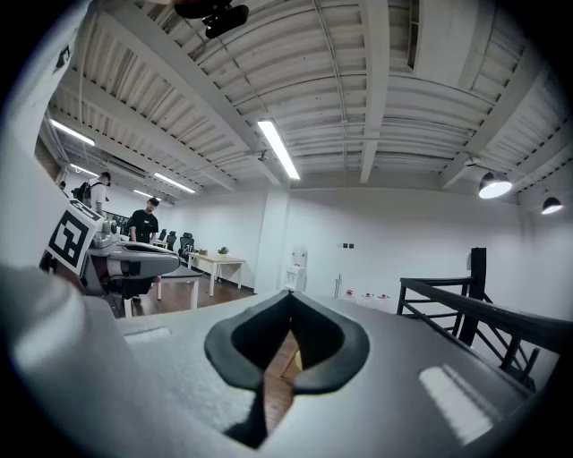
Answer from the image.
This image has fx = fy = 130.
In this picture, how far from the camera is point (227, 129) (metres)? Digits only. 1.47
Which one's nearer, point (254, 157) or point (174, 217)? point (254, 157)
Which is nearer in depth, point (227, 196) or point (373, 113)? point (373, 113)
